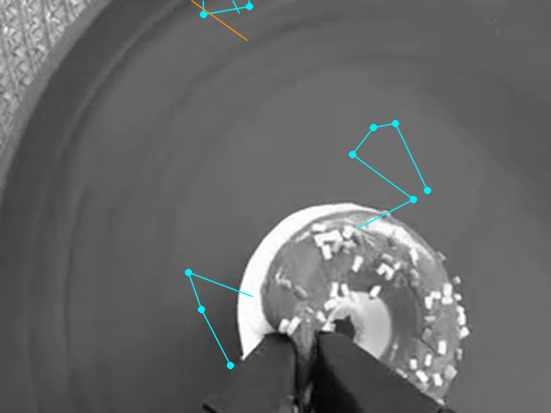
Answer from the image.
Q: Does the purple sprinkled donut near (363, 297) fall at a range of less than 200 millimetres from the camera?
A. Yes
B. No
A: A. Yes
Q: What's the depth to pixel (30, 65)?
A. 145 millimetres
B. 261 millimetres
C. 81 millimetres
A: A. 145 millimetres
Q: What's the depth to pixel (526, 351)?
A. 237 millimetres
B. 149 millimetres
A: B. 149 millimetres
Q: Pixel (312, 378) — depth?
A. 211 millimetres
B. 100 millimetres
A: B. 100 millimetres
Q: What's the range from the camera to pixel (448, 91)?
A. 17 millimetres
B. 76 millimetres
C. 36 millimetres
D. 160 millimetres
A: D. 160 millimetres
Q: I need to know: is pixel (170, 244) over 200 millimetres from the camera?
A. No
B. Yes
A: A. No
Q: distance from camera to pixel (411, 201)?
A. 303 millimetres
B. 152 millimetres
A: B. 152 millimetres
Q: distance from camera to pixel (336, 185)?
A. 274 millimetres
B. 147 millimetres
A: B. 147 millimetres
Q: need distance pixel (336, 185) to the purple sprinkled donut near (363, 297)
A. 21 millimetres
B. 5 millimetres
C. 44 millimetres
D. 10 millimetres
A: C. 44 millimetres
